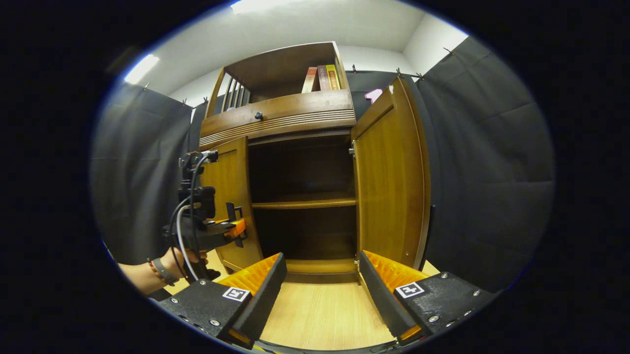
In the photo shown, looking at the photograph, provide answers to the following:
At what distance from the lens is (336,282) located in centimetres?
53.5

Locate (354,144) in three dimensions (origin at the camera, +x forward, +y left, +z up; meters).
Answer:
(0.405, -0.104, 0.110)

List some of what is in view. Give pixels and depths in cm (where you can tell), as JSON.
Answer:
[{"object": "dark cloth wall", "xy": [482, 172]}, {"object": "small dark round knob", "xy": [258, 116], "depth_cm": 43.9}, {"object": "pale wood-grain floor", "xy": [320, 309]}, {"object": "cabinet", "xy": [295, 162], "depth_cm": 86.8}]

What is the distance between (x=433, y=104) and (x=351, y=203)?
1.10m

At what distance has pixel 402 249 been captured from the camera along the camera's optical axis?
17.8 centimetres

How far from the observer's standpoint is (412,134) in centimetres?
14.5

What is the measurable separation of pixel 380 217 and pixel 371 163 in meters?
0.12

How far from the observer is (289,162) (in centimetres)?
87.2

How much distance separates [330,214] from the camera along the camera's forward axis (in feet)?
2.84

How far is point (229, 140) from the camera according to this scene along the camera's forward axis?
0.47 meters

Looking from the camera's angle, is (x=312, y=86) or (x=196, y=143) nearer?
(x=312, y=86)

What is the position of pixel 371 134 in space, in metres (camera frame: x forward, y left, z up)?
(0.276, -0.106, 0.099)

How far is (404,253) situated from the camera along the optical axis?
0.17 metres

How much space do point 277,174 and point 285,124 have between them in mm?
474

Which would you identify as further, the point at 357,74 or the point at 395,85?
the point at 357,74

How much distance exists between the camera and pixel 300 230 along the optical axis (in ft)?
2.90

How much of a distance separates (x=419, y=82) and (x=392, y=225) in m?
1.38

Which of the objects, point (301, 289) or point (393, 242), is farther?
point (301, 289)
